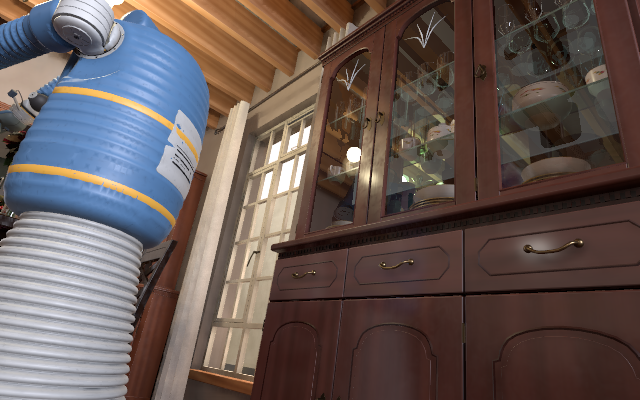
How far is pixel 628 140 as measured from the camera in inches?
31.41

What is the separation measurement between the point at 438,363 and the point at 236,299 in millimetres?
1798

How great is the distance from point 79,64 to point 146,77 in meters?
0.18

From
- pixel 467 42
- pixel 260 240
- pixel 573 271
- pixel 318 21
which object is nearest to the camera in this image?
pixel 573 271

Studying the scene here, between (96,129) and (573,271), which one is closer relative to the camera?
(573,271)

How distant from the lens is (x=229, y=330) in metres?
2.37

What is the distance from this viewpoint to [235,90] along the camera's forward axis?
319.8 cm

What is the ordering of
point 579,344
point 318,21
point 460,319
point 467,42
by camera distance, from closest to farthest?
1. point 579,344
2. point 460,319
3. point 467,42
4. point 318,21

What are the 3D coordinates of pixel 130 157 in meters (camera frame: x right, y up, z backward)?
(-0.488, 0.109, -1.006)

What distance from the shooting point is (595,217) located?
0.73m

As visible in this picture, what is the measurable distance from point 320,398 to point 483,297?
51.6 cm

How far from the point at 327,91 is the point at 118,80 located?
943 mm

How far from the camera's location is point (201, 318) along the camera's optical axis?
2.54 meters

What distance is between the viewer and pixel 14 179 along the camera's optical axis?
3.114 ft

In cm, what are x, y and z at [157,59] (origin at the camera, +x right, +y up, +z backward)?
(-46.4, 40.1, -111.6)

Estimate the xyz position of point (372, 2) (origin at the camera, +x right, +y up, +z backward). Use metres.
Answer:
(0.299, 1.124, -2.223)

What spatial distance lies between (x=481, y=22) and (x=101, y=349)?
139.7 cm

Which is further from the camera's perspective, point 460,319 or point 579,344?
point 460,319

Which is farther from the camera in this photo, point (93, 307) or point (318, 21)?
point (318, 21)

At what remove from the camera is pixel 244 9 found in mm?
2666

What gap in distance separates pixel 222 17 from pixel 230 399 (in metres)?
2.27

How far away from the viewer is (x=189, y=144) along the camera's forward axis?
118.9 centimetres

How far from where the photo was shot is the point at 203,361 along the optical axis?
244.8 cm
